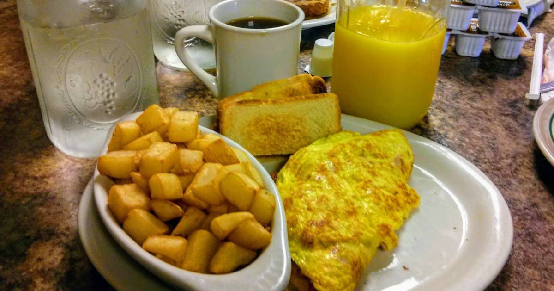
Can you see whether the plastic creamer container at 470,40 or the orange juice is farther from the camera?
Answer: The plastic creamer container
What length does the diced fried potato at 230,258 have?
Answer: ~2.9cm
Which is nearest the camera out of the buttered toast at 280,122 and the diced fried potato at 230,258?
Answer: The diced fried potato
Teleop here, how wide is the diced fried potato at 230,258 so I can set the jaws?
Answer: ~1.8cm
